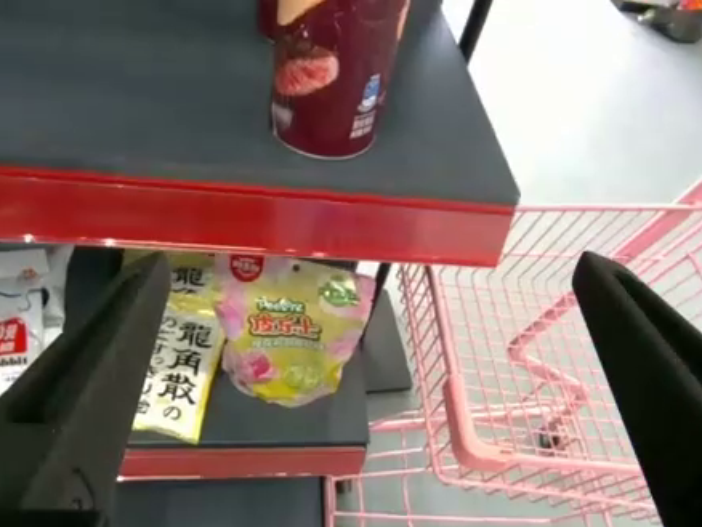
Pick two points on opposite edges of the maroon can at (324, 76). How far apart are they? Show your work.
Real size ≈ 5.9 cm
Opposite edges: (274, 74), (386, 80)
Apparent size = √((386 - 274)² + (80 - 74)²) = 112 px
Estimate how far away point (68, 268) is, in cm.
72.0
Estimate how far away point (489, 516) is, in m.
1.15
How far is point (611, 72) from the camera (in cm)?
275.1
